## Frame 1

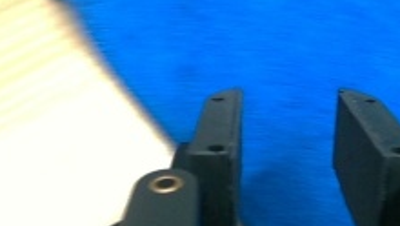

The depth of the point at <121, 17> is 162 millimeters.
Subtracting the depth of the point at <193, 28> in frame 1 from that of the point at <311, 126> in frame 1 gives -23 millimeters.
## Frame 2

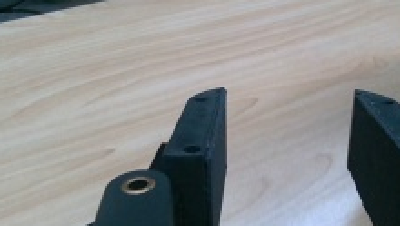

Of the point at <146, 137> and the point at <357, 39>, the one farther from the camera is the point at <357, 39>.
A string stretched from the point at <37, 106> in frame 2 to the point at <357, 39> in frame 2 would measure 247 millimeters.
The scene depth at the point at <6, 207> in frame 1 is 122 millimeters.
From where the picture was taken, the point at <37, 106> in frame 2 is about 280 millimeters away.
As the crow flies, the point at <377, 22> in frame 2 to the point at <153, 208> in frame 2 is 323 millimeters.
